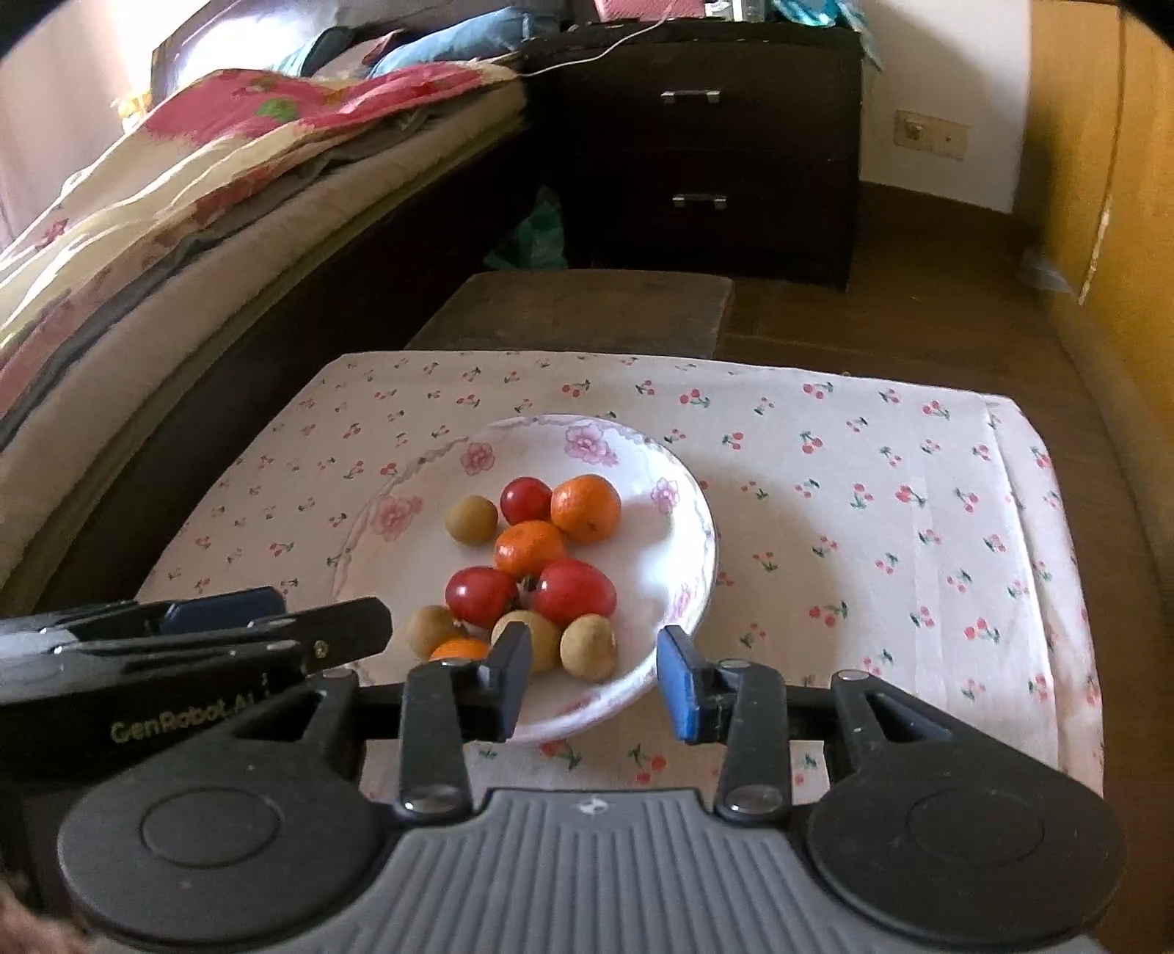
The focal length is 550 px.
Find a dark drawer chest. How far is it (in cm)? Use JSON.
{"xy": [705, 147], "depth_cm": 75.6}
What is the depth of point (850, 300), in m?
0.88
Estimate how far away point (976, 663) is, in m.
0.20
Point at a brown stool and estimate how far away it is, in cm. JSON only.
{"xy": [580, 309], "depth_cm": 46.1}
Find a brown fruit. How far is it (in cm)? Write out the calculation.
Location: (588, 646)
Edges: (588, 613), (588, 682)
Size in pixels = 682 - 613 = 69 px
True size ≈ 2.9 cm
Distance from the camera = focal length * true size / size in pixels = 550 * 2.9 / 69 = 23.1 cm
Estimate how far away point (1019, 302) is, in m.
0.84
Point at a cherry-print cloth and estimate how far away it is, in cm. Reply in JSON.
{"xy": [881, 529], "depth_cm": 25.9}
